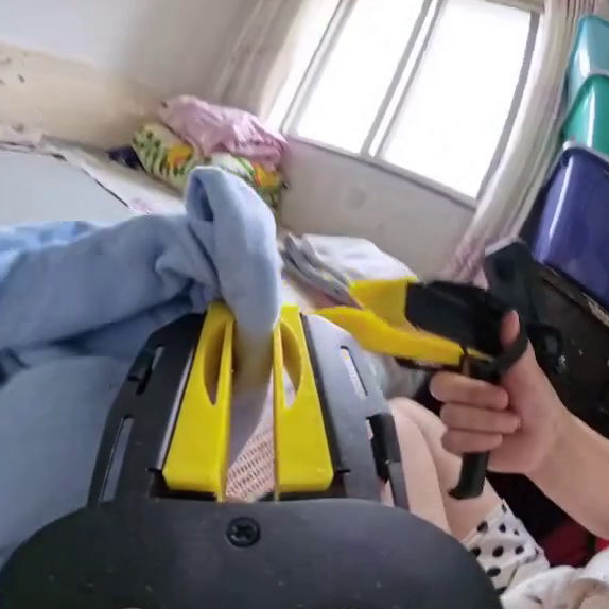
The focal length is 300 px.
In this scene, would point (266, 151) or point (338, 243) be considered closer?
point (338, 243)

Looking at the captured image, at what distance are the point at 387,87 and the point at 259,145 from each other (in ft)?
3.521

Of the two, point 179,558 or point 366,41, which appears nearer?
point 179,558

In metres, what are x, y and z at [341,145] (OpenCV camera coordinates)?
(0.306, -1.162, 2.044)

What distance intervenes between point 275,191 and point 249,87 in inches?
39.81

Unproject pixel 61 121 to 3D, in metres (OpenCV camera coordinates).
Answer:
(-1.742, -1.389, 1.459)

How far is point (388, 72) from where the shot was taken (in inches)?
69.59

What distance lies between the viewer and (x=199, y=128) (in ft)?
4.964

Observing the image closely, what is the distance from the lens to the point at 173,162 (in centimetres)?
154.0

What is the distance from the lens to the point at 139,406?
0.070m

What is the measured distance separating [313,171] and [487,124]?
1.182 m

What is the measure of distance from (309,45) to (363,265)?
2202mm

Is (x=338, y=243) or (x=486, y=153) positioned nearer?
(x=338, y=243)

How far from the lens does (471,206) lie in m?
1.468

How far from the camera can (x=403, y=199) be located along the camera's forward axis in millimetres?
1653

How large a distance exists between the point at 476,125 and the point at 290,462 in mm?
2147

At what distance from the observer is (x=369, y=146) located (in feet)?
6.269

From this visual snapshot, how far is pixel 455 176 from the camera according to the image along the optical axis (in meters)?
1.634

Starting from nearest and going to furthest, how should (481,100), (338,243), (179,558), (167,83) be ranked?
(179,558), (338,243), (481,100), (167,83)

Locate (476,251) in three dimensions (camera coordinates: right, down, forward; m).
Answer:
(0.812, -0.235, 1.282)

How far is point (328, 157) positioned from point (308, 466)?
2.024 m

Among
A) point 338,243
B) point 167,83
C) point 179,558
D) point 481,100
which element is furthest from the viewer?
point 167,83

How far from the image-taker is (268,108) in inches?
78.04
